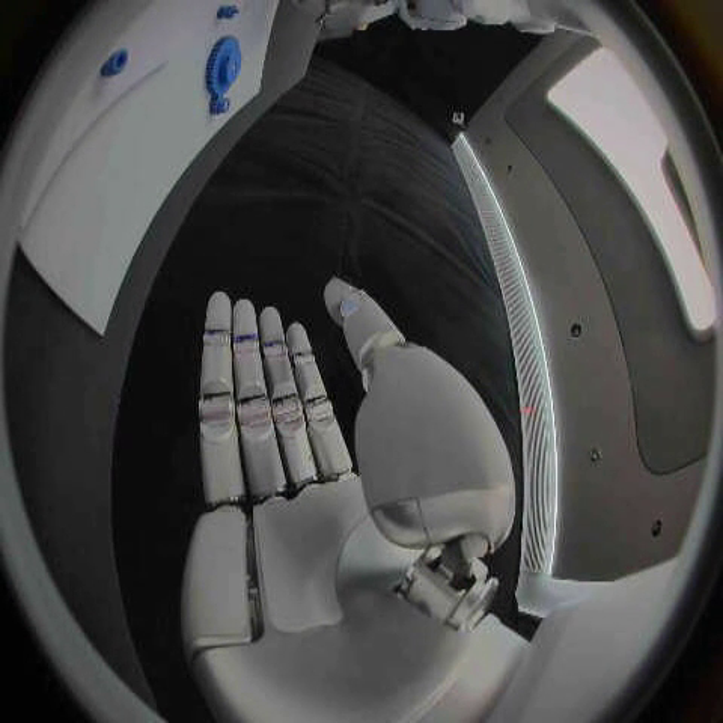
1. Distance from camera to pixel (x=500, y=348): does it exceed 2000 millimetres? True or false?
false
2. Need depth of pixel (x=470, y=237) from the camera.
about 1178 millimetres
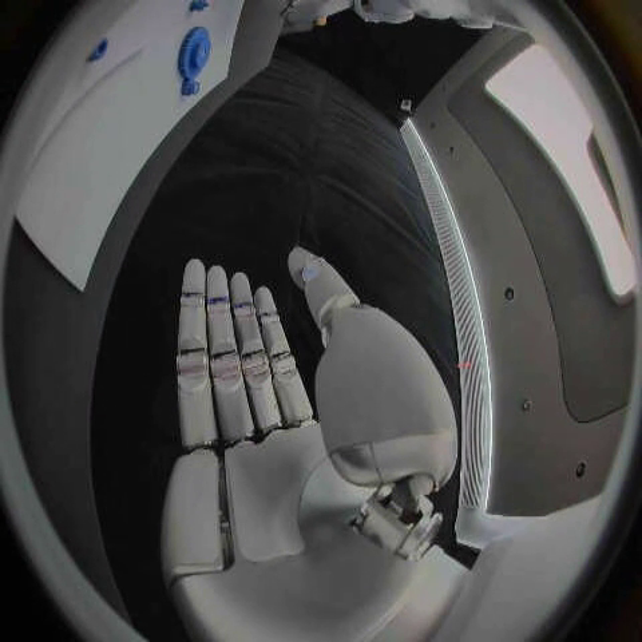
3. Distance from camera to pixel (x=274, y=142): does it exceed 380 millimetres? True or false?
true
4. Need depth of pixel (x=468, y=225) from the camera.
about 1194 millimetres
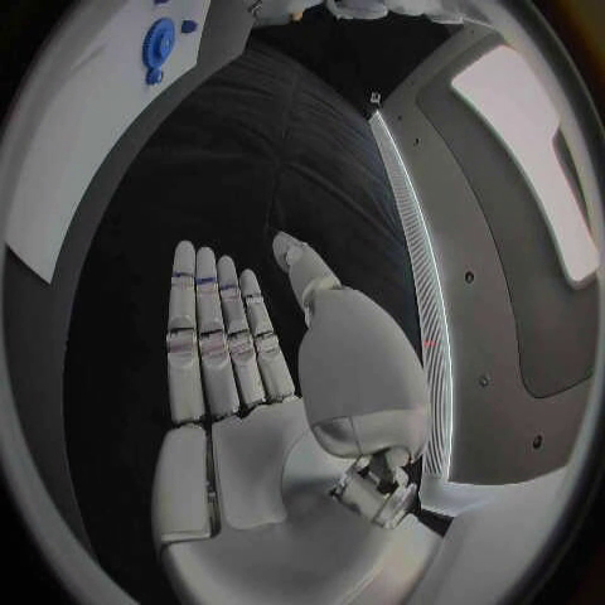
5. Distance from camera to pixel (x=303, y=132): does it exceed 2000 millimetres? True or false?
false
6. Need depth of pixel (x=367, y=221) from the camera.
about 1008 millimetres
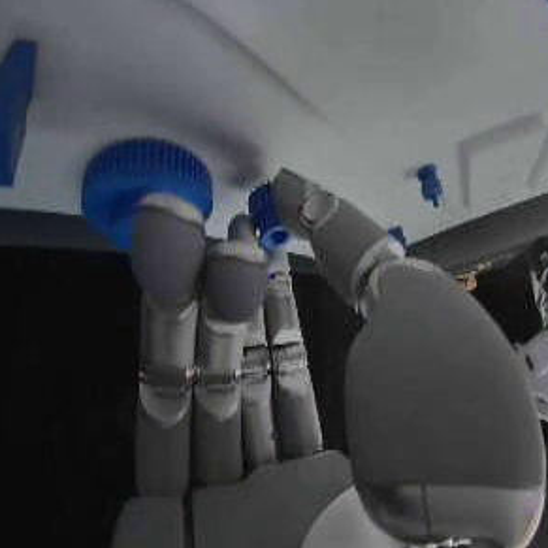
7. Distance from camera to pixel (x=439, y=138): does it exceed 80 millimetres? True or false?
true
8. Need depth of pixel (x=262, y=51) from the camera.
about 59 millimetres
